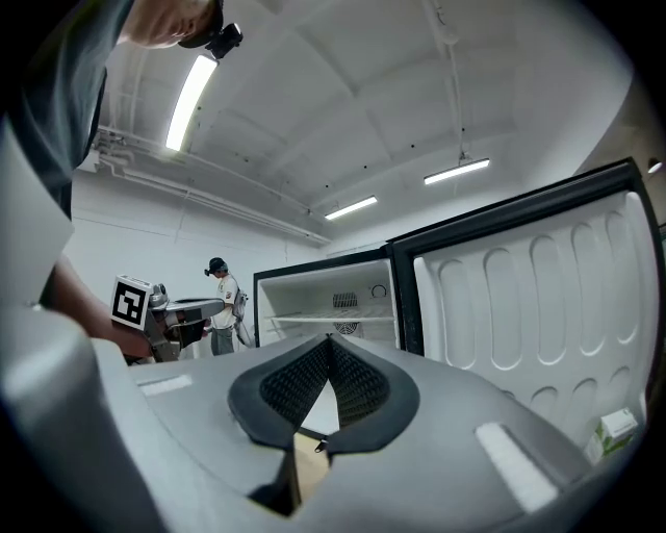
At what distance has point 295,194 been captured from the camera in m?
3.986

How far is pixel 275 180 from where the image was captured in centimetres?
338.7

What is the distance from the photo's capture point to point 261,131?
210.8 cm

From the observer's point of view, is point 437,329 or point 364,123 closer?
point 437,329

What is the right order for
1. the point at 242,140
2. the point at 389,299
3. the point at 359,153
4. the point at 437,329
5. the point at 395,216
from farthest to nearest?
the point at 395,216 > the point at 359,153 > the point at 242,140 > the point at 389,299 > the point at 437,329

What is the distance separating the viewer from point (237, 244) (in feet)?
10.110

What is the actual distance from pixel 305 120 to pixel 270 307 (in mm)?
2997

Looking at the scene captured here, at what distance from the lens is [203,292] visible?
2.379 metres

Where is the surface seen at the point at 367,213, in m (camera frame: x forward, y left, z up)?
(4.584, -1.055, 1.500)

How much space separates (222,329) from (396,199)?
4935 millimetres

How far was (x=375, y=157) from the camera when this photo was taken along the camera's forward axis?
2.965 metres

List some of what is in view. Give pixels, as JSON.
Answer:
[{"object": "small carton", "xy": [613, 427]}, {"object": "shelf", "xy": [327, 319]}]

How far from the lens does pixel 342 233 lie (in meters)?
4.940

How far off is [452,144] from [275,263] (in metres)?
4.940

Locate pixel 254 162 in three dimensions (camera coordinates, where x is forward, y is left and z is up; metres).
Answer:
(2.754, 1.641, 2.098)

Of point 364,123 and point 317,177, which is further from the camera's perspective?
point 317,177

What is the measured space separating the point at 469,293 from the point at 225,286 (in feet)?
7.542

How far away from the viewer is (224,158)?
2.426 meters
